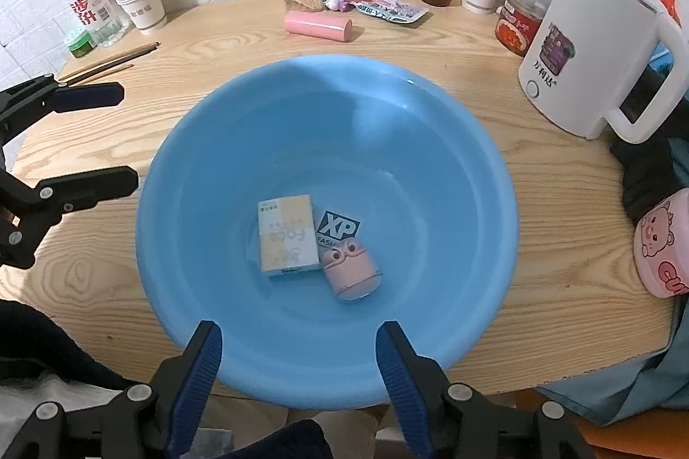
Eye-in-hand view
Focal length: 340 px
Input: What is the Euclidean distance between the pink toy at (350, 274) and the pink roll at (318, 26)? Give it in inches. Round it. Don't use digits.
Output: Thirteen inches.
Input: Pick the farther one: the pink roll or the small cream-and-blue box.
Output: The pink roll.
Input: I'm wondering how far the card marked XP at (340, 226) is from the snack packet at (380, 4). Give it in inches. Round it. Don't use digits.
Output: Fifteen inches.
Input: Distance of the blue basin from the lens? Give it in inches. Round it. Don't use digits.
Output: Ten inches.
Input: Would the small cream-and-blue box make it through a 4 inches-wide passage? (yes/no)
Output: Yes.
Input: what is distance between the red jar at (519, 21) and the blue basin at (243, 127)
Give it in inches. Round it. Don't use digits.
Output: Sixteen inches.
